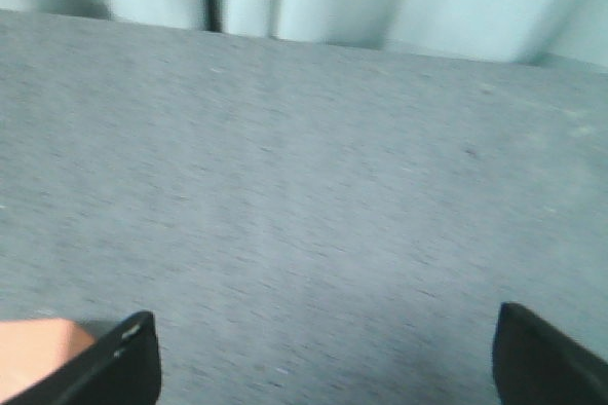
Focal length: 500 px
gripper to the orange block: go left or go right? Answer in JSON.
Answer:
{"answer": "left"}
How far forward of the tool tip is the orange block, along the tool axis? I need it in mm. Answer in JSON.
Answer:
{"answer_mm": 121}
